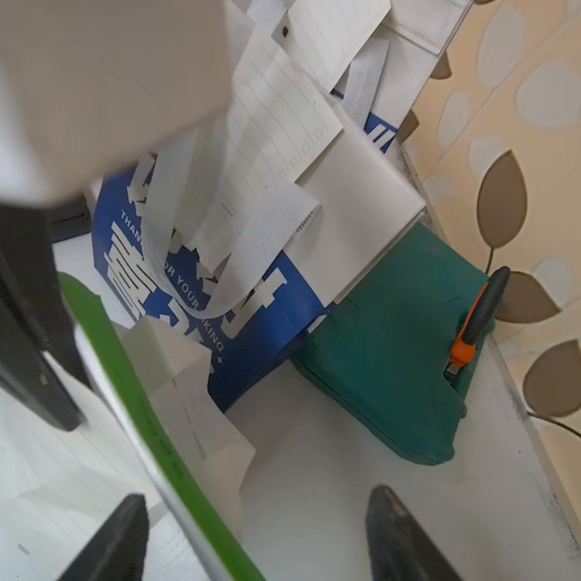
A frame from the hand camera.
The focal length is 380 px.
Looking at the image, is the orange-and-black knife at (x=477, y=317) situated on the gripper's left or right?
Right.
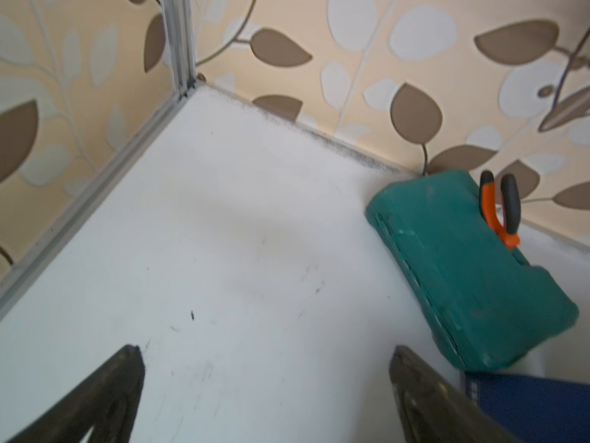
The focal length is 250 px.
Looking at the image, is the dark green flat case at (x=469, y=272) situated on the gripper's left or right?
Right.
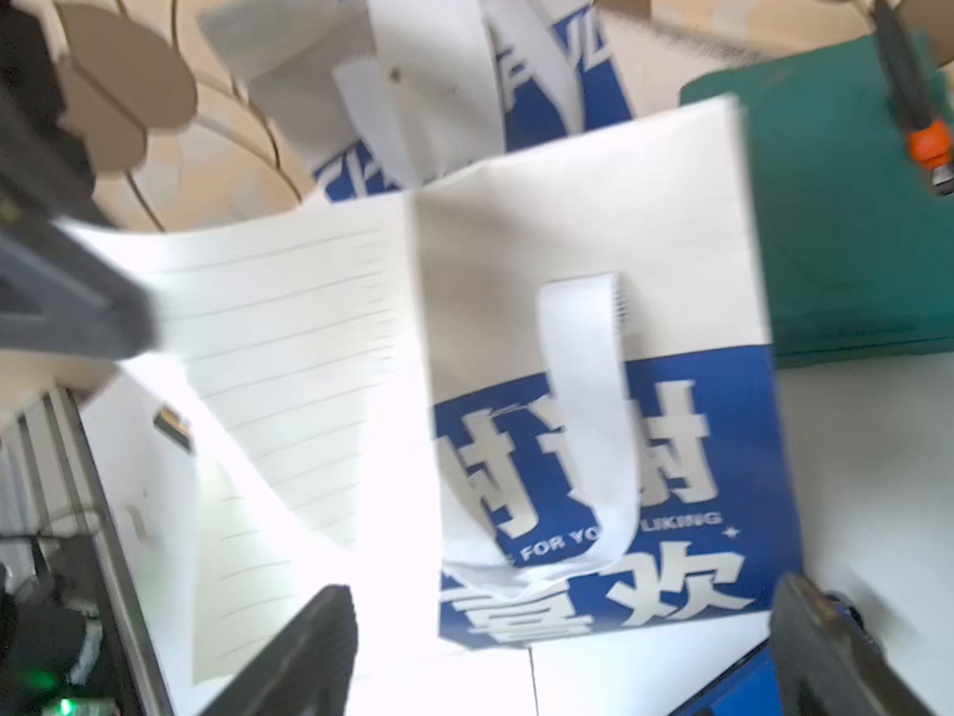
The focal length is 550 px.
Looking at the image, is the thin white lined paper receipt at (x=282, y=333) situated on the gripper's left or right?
Left.
